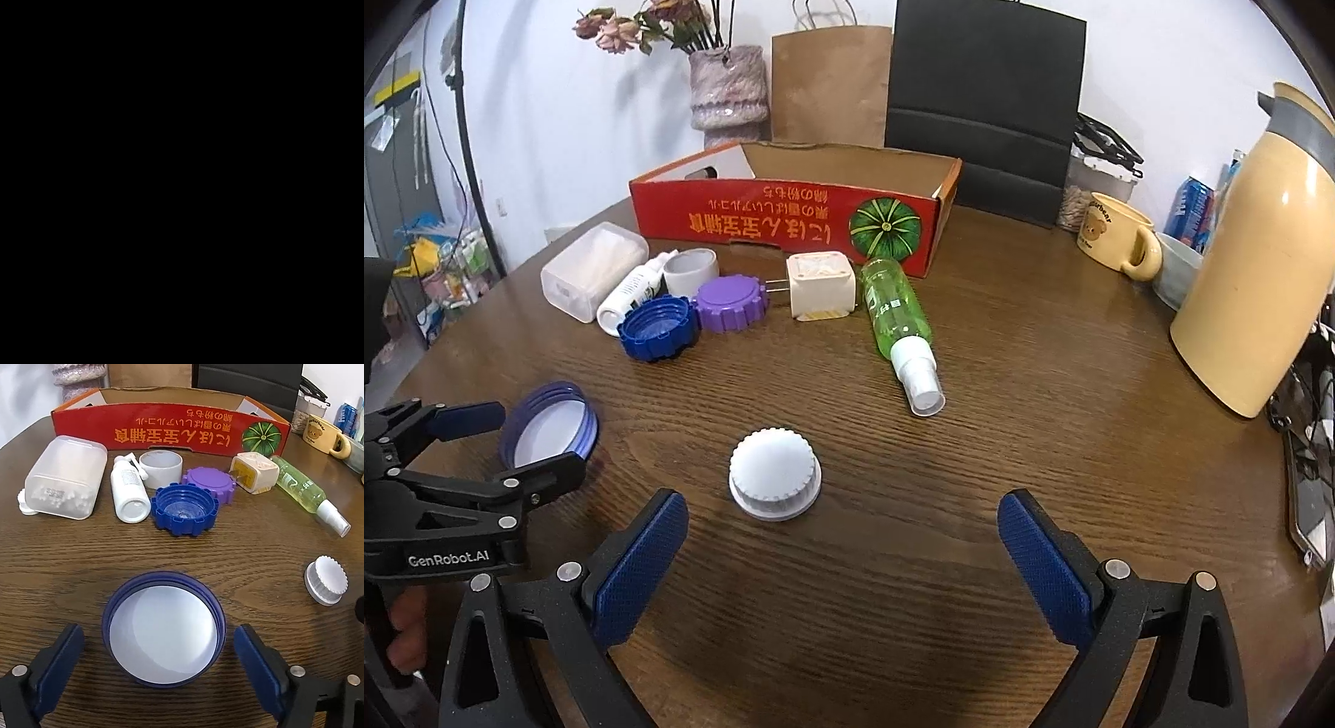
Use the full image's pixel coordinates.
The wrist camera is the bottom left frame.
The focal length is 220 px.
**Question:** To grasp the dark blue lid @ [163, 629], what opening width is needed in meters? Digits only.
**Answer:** 0.067

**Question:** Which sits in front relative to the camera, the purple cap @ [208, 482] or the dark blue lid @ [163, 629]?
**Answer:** dark blue lid

